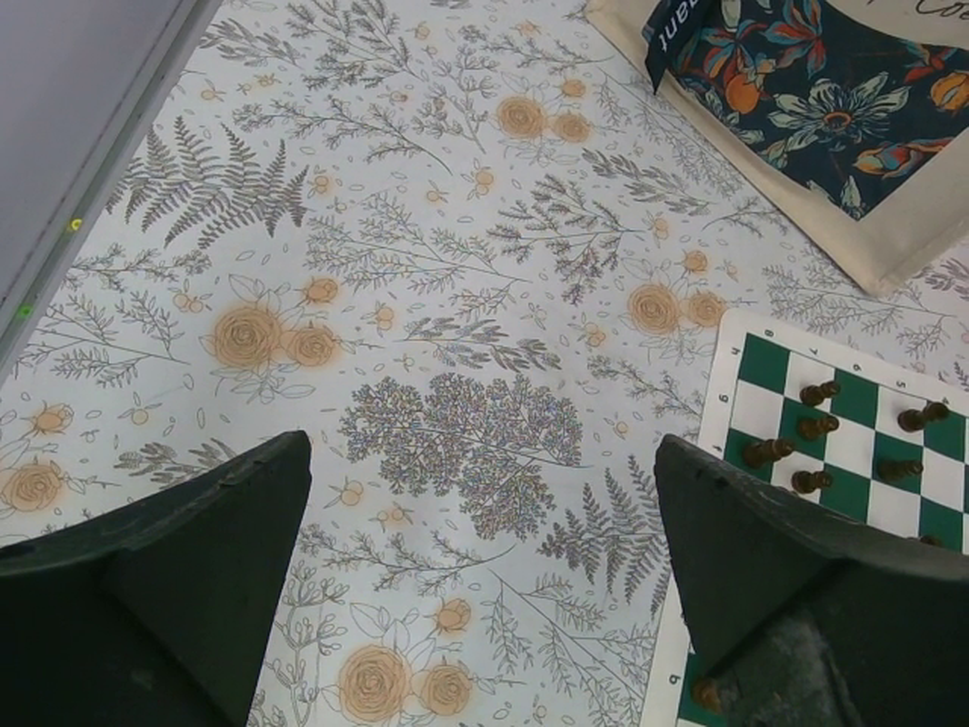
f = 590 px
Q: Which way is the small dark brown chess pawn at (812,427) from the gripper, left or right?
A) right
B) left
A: A
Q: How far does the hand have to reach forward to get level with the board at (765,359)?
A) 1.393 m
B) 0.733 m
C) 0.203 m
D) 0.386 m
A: C
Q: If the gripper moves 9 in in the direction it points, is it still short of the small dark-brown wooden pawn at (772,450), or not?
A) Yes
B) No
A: B
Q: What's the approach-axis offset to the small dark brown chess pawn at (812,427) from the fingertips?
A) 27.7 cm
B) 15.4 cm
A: B
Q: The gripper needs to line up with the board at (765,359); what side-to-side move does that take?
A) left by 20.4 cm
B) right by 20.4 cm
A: B
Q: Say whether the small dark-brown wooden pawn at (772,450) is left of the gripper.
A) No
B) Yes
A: A
